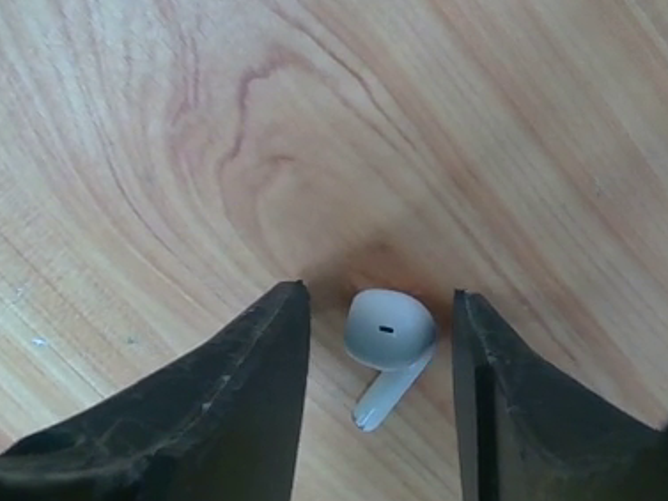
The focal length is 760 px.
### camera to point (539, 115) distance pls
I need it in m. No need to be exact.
About 0.14 m

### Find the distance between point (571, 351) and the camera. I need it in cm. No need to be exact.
About 15 cm

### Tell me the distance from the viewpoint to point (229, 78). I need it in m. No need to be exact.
About 0.14 m

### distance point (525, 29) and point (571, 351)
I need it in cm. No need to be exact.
About 6 cm

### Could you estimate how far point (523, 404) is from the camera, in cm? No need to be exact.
About 9 cm

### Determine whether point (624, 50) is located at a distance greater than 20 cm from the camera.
No

